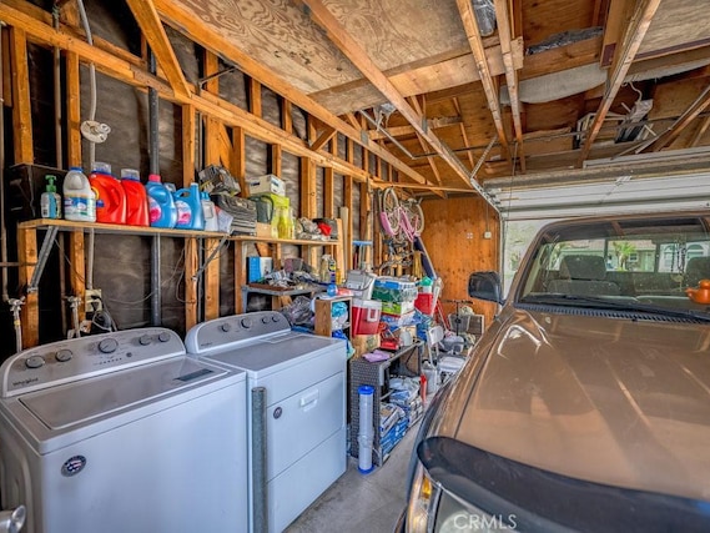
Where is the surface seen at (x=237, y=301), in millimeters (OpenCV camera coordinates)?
(-908, 275, 2595)

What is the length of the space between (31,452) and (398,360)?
2.68 m

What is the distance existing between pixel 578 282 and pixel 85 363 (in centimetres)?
245

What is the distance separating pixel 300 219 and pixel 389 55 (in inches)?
59.5

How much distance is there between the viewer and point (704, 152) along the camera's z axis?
301cm

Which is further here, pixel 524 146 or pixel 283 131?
pixel 524 146

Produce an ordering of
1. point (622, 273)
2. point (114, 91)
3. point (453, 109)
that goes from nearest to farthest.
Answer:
point (622, 273) → point (114, 91) → point (453, 109)

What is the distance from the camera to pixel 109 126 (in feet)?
6.22

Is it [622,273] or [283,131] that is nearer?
[622,273]

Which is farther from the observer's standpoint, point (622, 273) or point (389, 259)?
point (389, 259)

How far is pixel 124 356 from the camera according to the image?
5.44ft

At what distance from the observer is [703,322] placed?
4.05 feet

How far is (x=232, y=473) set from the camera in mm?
1597

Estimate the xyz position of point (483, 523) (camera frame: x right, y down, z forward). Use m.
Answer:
(0.24, 0.47, 0.59)

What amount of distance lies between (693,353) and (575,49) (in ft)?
7.71

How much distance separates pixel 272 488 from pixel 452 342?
11.4 feet

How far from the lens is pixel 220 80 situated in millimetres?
2509

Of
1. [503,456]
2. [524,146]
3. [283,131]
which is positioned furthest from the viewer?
[524,146]

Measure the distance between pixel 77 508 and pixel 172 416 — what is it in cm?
35

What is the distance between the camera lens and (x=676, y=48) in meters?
2.11

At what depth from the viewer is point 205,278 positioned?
2361 millimetres

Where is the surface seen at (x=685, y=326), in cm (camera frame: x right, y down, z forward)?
(131, 24, 122)

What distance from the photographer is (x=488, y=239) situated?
655 centimetres
